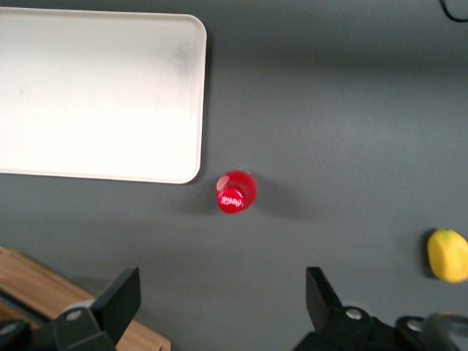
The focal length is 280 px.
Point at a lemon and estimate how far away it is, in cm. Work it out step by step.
Location: (447, 248)
Endpoints: (447, 229), (447, 281)
Span in the image = 281 - 229 = 52 px
Physical span ≈ 7.9 cm
Distance = focal length * physical span / span in the image = 280 * 7.9 / 52 = 42.5 cm
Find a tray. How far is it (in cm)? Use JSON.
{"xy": [101, 88], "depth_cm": 46.0}
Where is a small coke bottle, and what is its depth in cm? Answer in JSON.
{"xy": [236, 188], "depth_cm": 28.7}
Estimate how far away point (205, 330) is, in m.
0.481
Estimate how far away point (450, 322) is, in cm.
10.4
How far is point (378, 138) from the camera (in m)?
0.451
